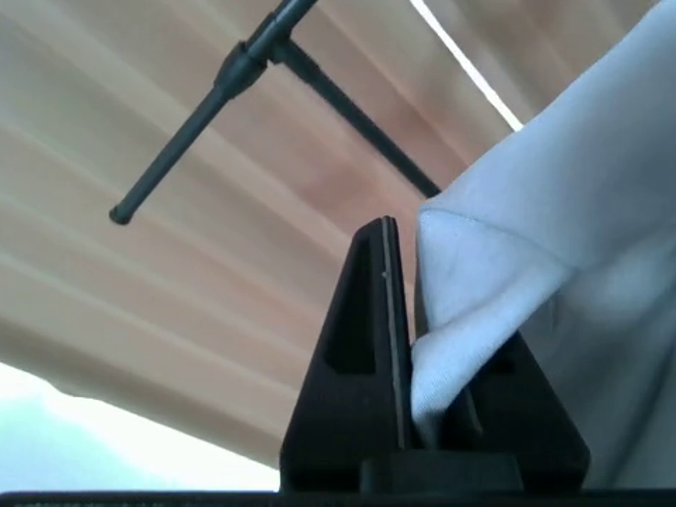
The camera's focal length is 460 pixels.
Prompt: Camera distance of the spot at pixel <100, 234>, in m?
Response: 0.973 m

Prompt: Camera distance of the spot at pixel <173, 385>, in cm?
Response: 135.3 cm

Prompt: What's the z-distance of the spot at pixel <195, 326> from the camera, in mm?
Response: 1178 mm

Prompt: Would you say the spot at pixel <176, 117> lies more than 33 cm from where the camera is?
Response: Yes

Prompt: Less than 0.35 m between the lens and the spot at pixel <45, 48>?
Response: No

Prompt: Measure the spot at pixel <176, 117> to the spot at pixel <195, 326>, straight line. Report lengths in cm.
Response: 57.5 cm

